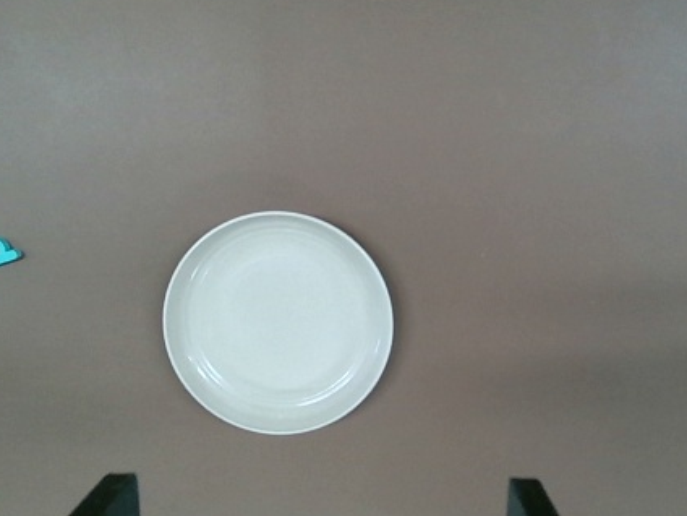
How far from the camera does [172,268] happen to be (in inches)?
22.25

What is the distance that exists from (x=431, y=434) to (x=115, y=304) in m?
0.311

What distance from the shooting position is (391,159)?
0.541 meters

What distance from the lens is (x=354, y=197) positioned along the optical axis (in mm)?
548

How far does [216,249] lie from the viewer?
54.7cm

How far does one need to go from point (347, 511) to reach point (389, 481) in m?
0.051

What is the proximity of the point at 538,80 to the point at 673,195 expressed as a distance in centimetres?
15.6

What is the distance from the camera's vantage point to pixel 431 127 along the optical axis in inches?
21.08

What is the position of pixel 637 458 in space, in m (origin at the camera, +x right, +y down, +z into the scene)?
(0.275, 0.187, 0.569)

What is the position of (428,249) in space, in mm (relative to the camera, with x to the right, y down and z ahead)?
(75, -8, 551)

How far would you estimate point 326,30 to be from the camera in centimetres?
52.8

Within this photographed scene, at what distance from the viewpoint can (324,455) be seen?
1.917ft

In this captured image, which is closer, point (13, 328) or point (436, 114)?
point (436, 114)

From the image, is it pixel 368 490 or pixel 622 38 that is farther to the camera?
pixel 368 490

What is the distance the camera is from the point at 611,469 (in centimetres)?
57.2

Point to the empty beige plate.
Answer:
[277, 323]

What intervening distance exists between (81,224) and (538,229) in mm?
403
